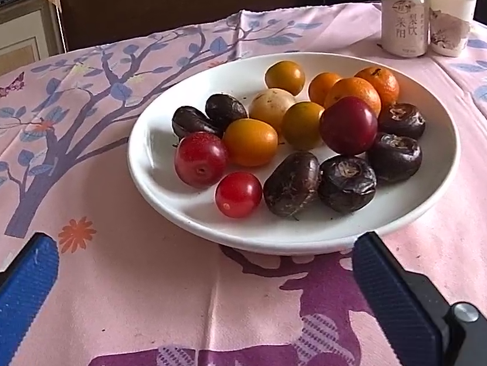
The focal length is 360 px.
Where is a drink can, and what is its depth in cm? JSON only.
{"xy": [403, 19], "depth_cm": 37.3}
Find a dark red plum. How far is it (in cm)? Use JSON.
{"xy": [349, 126], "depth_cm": 22.4}
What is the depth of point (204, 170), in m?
0.240
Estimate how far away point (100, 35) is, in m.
1.135
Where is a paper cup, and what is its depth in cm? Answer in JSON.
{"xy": [450, 20], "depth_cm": 35.2}
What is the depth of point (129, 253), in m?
0.226
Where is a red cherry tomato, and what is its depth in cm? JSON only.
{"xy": [237, 195], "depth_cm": 21.6}
